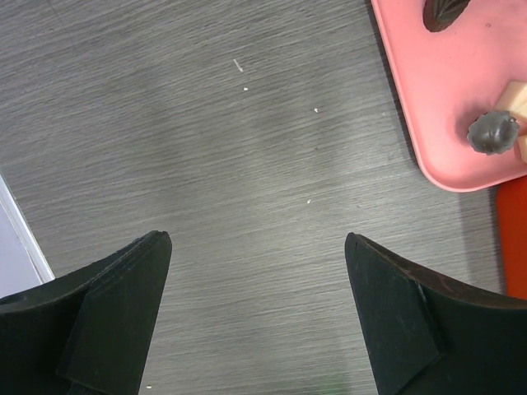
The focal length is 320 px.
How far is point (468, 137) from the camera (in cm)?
21.6
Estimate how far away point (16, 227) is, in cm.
31.5
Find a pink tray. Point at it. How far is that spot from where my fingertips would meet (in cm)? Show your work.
Where the fingertips would meet: at (256, 239), depth ≈ 14.9 cm
Pink tray: at (453, 73), depth ≈ 22.0 cm
Forward = object depth − fingertip depth = 22.0 − 14.9 = 7.1 cm
Right of the fingertips ≈ 13.4 cm
Down from the fingertips ≈ -10.5 cm
Distance = √(forward² + right² + down²) = √(7.1² + 13.4² + (-10.5)²) = 18.4 cm
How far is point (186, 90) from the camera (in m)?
0.252
